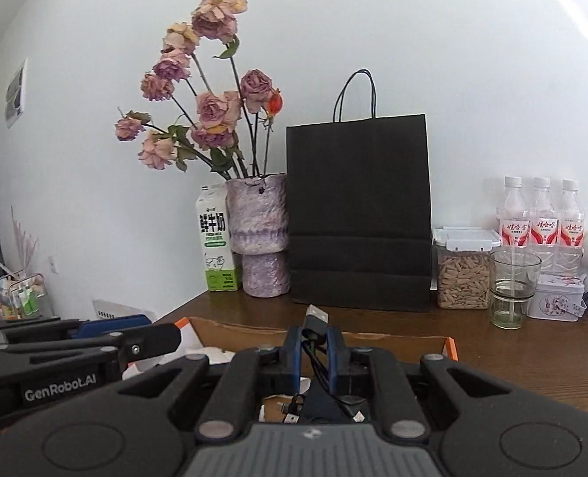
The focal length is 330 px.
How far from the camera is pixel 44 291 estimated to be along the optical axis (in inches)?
52.91

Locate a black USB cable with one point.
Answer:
[315,320]

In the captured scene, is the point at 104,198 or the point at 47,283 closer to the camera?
the point at 104,198

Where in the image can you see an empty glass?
[513, 288]

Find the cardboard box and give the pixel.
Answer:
(242, 327)

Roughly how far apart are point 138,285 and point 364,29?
96.6 centimetres

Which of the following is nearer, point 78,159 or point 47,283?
point 78,159

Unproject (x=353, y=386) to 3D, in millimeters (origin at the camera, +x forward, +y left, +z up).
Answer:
(87, -17, -43)

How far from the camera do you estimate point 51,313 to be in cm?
140.1

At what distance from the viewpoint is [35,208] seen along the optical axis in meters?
1.269

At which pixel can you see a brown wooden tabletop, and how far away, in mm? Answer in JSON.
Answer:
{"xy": [532, 360], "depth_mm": 315}

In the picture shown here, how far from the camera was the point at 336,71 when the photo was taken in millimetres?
589

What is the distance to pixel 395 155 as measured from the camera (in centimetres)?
48.4

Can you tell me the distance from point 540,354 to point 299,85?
643 mm

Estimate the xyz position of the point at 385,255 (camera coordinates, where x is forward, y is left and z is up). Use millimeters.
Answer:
(522, -151, -27)

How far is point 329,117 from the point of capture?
614 millimetres

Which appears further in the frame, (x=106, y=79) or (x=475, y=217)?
(x=106, y=79)

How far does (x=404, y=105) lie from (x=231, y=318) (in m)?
0.508

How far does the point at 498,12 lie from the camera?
1.389 feet

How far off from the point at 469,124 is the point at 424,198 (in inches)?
7.73

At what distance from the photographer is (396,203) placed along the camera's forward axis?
49.8 cm
